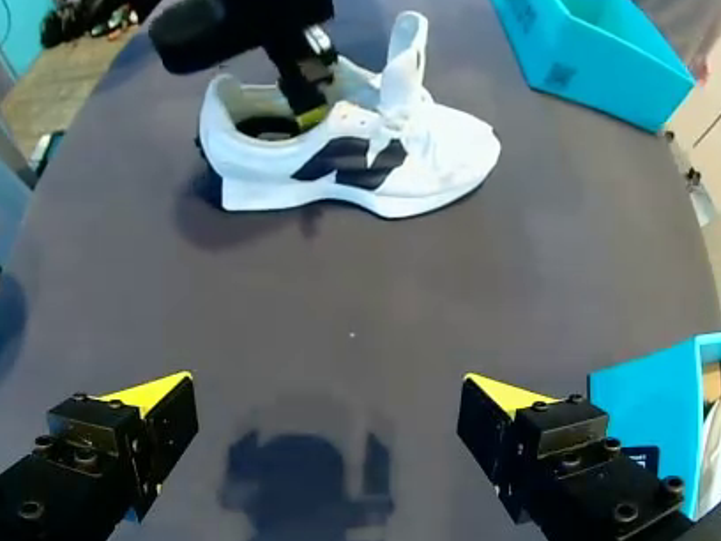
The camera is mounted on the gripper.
distance from camera to the spot at pixel (55,274) - 288 mm
distance from camera to the spot at pixel (131,225) - 321 mm
distance from camera to the spot at pixel (426,167) - 322 mm
distance from camera to the spot at pixel (327,534) - 244 mm
distance from camera to the spot at pixel (188,416) - 105 mm
